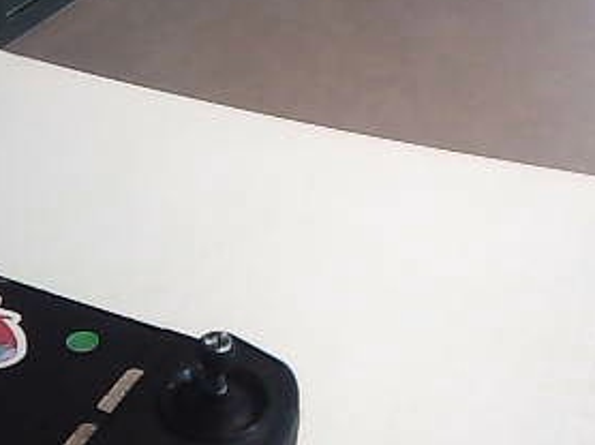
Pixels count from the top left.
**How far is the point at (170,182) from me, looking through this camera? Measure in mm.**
405 mm

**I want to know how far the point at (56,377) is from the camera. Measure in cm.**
28.1 cm

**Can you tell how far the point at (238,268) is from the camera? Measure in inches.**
14.3 in

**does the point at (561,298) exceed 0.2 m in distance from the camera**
yes

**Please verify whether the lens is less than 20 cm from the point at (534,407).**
no

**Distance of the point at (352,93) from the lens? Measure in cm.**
190.3 cm

